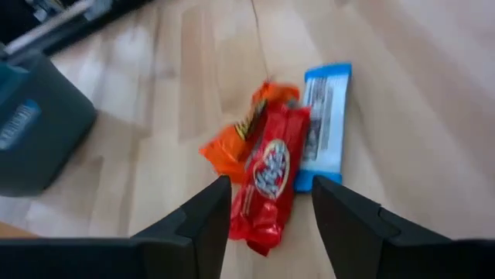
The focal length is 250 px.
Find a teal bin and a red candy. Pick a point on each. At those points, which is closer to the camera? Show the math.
Teal bin: at (47, 111), depth ~ 23.3 cm
Red candy: at (261, 204), depth ~ 14.2 cm
Comparison: 14.2 < 23.3
Closer: red candy
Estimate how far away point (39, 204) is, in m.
0.25
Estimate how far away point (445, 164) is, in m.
0.13
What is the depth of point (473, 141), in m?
0.13
